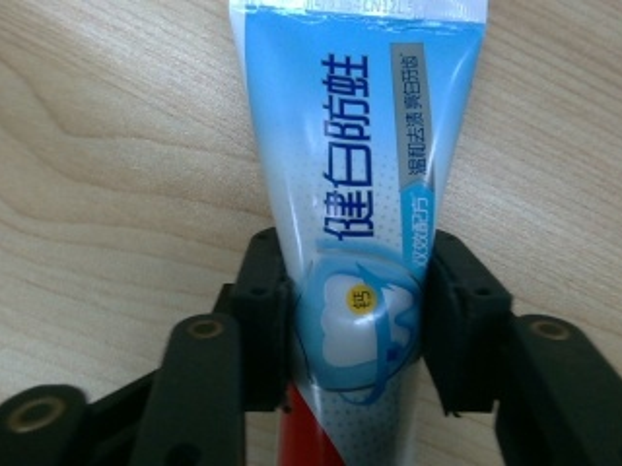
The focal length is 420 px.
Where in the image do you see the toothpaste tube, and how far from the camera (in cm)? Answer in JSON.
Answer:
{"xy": [360, 146], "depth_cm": 7.8}

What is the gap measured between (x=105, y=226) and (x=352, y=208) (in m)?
0.070

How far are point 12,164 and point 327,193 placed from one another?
0.088 meters

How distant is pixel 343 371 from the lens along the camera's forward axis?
0.077 m

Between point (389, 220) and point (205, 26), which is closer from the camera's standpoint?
point (389, 220)

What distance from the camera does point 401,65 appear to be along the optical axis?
0.079 meters

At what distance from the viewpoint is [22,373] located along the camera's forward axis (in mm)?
114

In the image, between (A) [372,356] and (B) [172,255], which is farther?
(B) [172,255]

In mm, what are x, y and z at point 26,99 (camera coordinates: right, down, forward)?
(-74, -35, 109)

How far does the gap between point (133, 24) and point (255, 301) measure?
0.083 meters

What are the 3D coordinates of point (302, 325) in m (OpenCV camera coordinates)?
(-0.002, 0.017, 0.078)

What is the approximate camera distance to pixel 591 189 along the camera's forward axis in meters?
0.113

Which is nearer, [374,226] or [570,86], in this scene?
[374,226]

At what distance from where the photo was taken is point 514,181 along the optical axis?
112 mm

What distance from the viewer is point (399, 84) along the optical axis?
0.259 ft

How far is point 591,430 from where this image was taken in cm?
5.0

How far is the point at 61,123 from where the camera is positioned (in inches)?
4.32

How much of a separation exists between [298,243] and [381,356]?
2.6 cm
